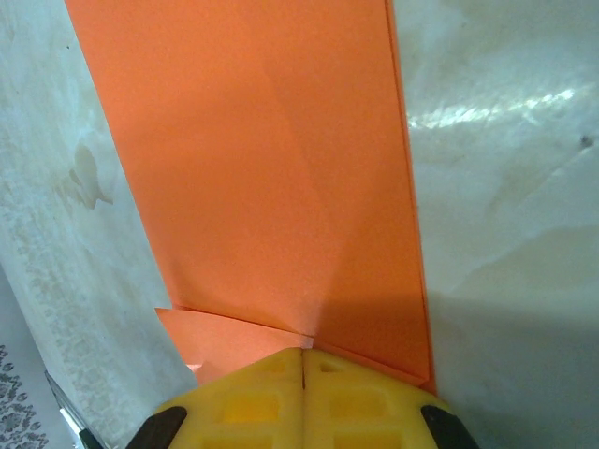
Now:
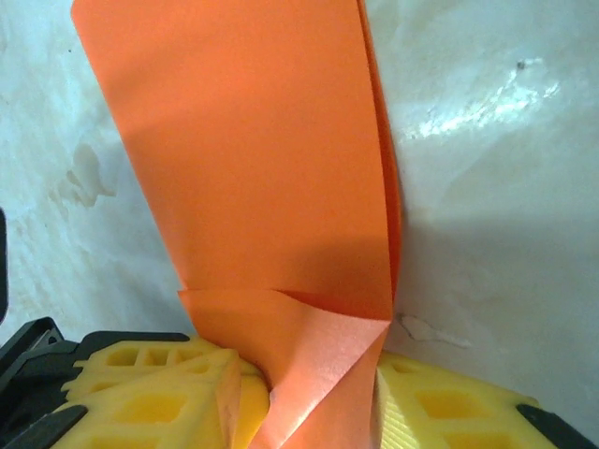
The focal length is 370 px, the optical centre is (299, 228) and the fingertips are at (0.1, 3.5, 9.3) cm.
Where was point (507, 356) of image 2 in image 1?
out of view
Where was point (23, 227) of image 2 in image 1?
[36, 215]
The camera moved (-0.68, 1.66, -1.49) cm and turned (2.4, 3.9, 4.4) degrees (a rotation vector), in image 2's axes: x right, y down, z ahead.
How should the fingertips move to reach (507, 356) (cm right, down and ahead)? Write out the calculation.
Match in image 1: out of view, so can't triangulate
Depth by eye ≈ 7.8 cm
Right of the camera = (x - centre x) · depth / focal length = (507 - 299) · 7.8 / 370 = 4.4 cm
Down from the camera = (y - centre y) · depth / focal length = (356 - 228) · 7.8 / 370 = 2.7 cm
Offset = (right, down, depth) - fingertips = (4.4, 2.7, 7.8) - (0.1, 3.5, 9.3) = (4.3, -0.8, -1.5) cm
Between the fingers? maybe
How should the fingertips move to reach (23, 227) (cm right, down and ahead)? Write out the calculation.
Match in image 1: (36, 215)
Lens distortion: small
Without the rotation = (36, 215) rotated by (-2.4, -3.9, -4.4) degrees = (-4, 253)
Disparity in x = -4 - 23 = -27 px
Pixels from centre = -4 - 299 = -303 px
Depth = (focal length · move right - pixels from centre · move ahead) / disparity = (370 · (-0.68) - (-303) · (-1.49)) / (-27) = (-251.6 - 451.47) / (-27) = -703.07 / (-27) = 26.0 cm
Right of the camera ≈ -19.7 cm
Down from the camera ≈ -0.1 cm
Offset = (right, down, depth) - fingertips = (-19.7, -0.1, 26.0) - (0.1, 3.5, 9.3) = (-19.8, -3.6, 16.7) cm
Between the fingers? no
